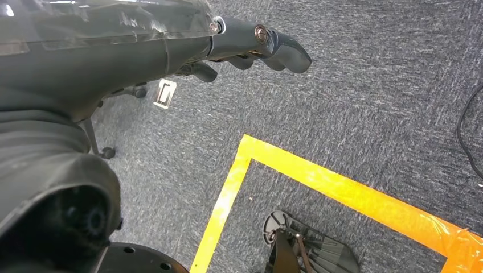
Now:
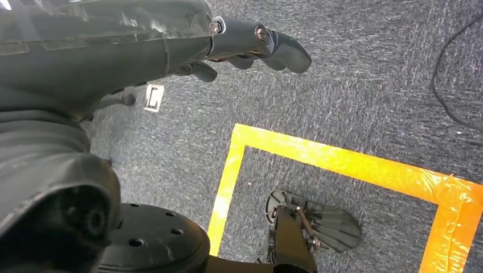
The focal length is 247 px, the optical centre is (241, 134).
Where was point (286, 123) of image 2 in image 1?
[296, 142]
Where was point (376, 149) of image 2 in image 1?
[387, 187]
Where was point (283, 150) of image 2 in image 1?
[290, 170]
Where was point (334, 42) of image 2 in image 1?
[357, 67]
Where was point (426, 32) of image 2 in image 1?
[459, 71]
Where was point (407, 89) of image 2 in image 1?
[429, 129]
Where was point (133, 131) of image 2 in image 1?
[140, 124]
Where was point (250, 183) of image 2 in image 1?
[251, 198]
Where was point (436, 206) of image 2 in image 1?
[445, 258]
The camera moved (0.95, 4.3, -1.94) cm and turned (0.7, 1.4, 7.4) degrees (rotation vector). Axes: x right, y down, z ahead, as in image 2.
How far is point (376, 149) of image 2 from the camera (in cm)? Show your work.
Same point in image 1: (387, 187)
Lens distortion: small
Corrected for the turn = (387, 187) rotated by (-0.7, -1.4, -7.4) degrees = (385, 171)
Parallax in y = 171 - 149 = 22 px
Pixels from centre = 171 - 134 = 37 px
Depth = (focal length * move down - pixels from centre * move ahead) / parallax = (247 * 4.3 - 37 * (-1.94)) / 22 = (1062.1 - (-71.78)) / 22 = 1133.88 / 22 = 51.5 cm
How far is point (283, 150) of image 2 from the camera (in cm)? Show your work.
Same point in image 1: (290, 170)
Lens distortion: small
Corrected for the turn = (290, 170) rotated by (-0.7, -1.4, -7.4) degrees = (288, 167)
Parallax in y = 167 - 150 = 17 px
Pixels from centre = 167 - 134 = 33 px
Depth = (focal length * move down - pixels from centre * move ahead) / parallax = (247 * 4.3 - 33 * (-1.94)) / 17 = (1062.1 - (-64.02)) / 17 = 1126.12 / 17 = 66.2 cm
